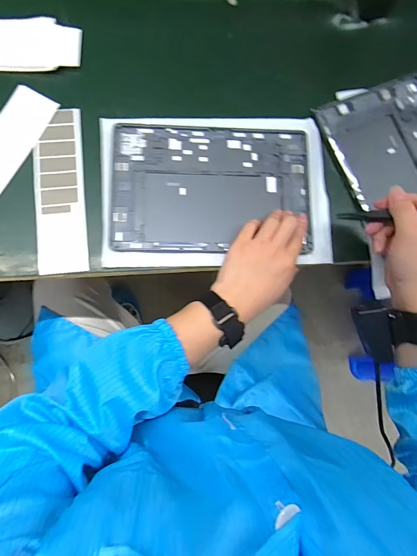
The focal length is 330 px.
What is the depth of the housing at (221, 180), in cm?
43.1
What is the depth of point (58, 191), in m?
0.422
